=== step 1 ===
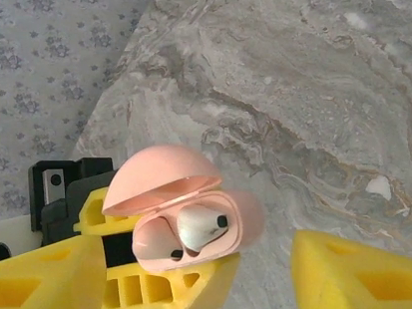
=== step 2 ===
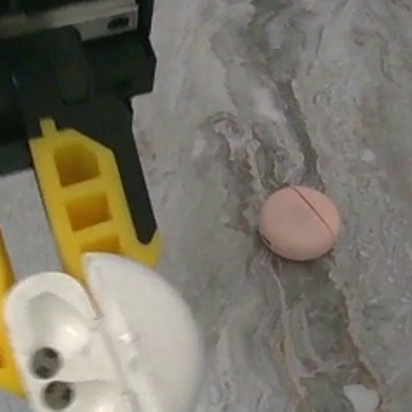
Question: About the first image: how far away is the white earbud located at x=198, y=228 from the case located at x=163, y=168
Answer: It's about 0.8 in.

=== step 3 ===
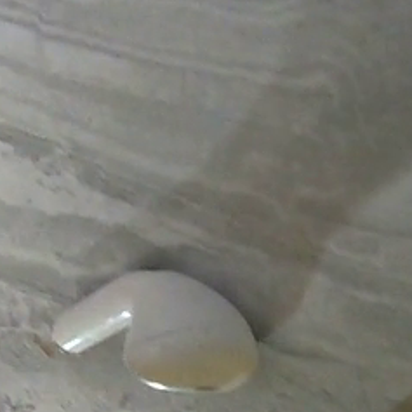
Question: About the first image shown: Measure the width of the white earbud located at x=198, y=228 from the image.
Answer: 0.6 in or so.

